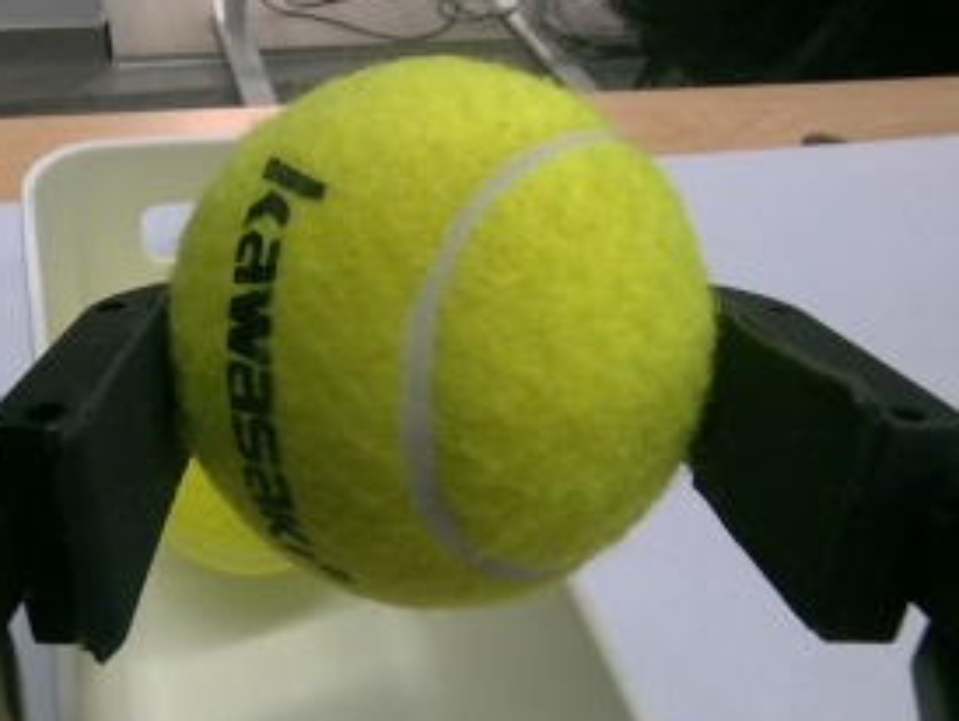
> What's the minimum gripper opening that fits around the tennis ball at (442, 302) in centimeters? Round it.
5 cm
